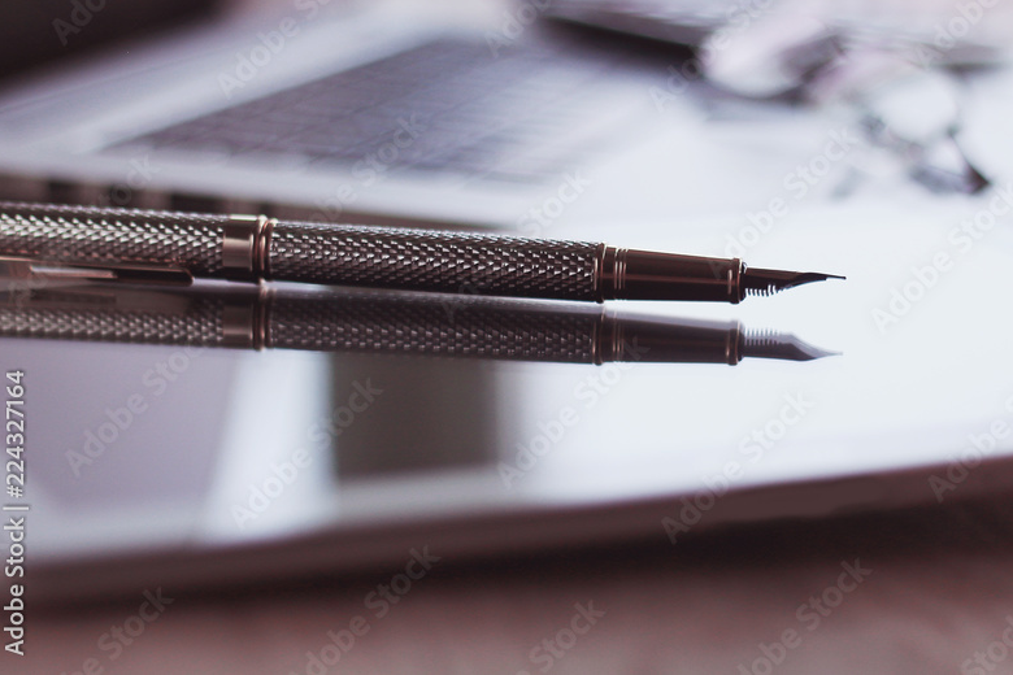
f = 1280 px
Give me the range from the camera to the laptop keyboard. 54.6 centimetres.
